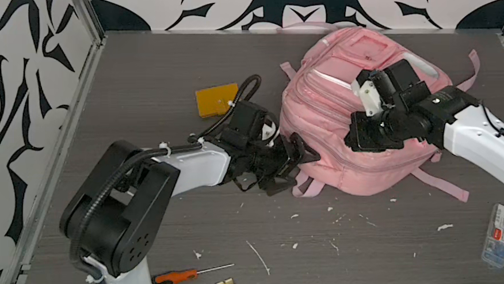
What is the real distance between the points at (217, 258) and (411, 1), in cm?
83.1
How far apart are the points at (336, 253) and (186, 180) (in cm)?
41.5
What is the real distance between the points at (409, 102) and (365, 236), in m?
0.367
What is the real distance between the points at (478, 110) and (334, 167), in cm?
36.8
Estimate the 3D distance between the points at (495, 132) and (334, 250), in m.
0.446
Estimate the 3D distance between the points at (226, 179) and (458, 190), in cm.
51.9
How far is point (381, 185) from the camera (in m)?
0.882
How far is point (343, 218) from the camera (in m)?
0.904
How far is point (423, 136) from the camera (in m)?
0.608
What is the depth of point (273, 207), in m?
0.917
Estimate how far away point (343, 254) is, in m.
0.857
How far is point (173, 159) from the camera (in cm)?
56.4
